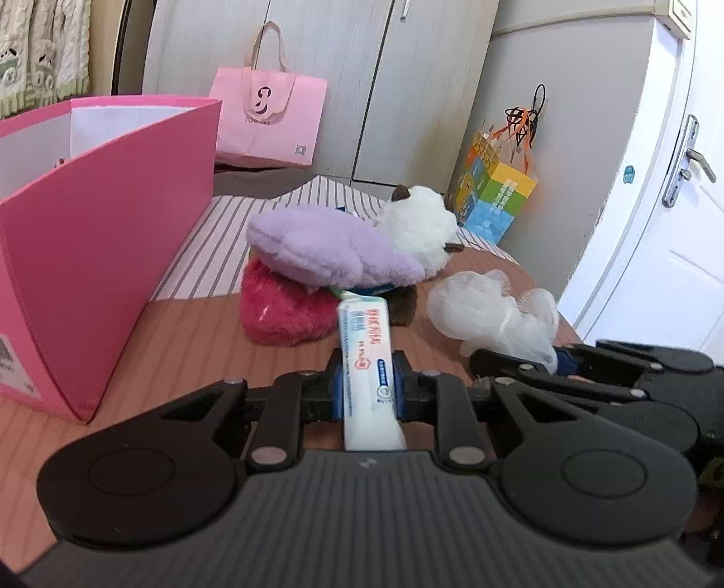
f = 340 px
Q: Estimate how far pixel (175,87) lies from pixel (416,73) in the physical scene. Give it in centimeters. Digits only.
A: 62.4
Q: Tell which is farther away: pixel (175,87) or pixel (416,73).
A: pixel (416,73)
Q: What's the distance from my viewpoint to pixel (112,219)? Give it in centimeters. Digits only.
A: 11.0
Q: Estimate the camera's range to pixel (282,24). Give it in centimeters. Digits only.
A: 63.8
